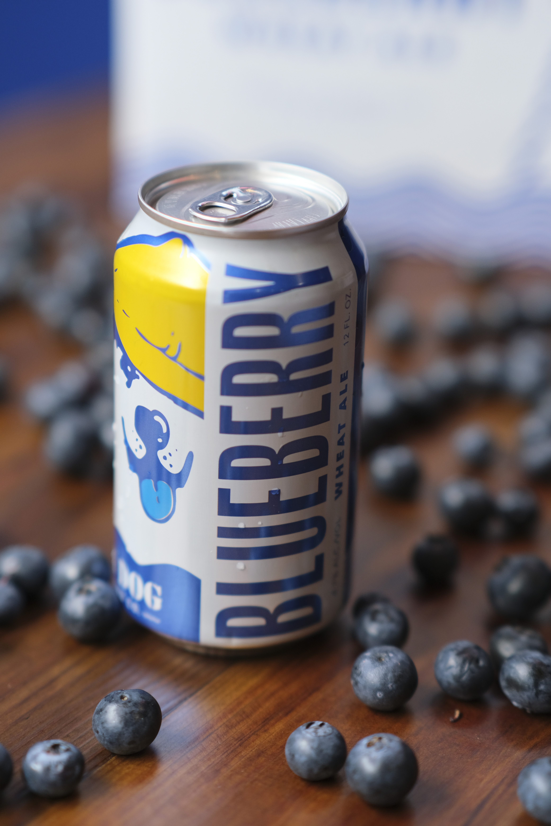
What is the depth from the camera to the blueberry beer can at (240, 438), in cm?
51.7
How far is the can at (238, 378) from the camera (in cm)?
51.7
